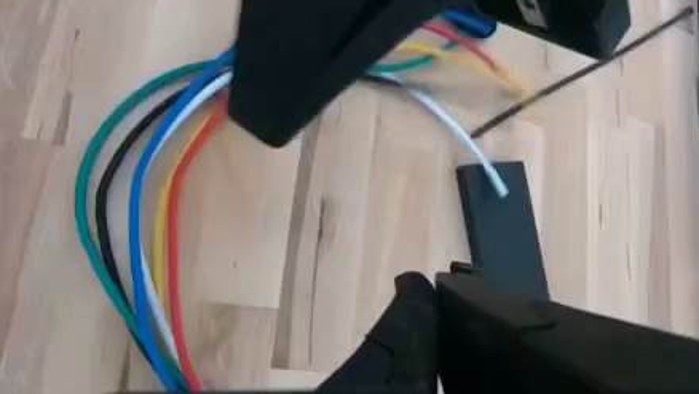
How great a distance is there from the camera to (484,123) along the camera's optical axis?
352 millimetres

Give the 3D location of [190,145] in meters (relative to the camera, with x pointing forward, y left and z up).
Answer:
(0.280, 0.084, 0.027)

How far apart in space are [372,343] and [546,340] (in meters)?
0.024

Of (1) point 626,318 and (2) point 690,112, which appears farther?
(2) point 690,112

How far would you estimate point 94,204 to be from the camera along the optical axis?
0.258 meters

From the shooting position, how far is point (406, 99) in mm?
333

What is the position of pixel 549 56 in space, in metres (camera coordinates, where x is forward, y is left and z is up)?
(0.385, -0.154, 0.107)

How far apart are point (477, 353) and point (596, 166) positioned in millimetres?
353

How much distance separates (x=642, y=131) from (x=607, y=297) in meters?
0.145

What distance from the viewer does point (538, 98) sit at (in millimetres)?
374

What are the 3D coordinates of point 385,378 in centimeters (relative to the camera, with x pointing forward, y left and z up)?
(6.2, -0.4, -2.2)

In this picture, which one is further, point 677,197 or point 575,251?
point 677,197

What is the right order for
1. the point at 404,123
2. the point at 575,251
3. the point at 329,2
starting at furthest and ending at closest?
the point at 575,251 > the point at 404,123 > the point at 329,2

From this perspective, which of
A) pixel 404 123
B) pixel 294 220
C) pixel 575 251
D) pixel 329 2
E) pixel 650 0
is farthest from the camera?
pixel 650 0

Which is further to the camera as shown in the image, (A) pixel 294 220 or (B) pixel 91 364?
(A) pixel 294 220

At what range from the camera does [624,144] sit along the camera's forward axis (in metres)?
0.398

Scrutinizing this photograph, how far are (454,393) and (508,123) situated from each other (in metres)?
0.299

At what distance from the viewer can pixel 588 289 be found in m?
0.357

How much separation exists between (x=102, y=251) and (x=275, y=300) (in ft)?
0.287

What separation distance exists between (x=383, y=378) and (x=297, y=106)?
0.062 metres

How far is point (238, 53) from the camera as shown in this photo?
11.0 cm

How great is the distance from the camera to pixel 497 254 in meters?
0.329

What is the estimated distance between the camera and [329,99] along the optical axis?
111mm
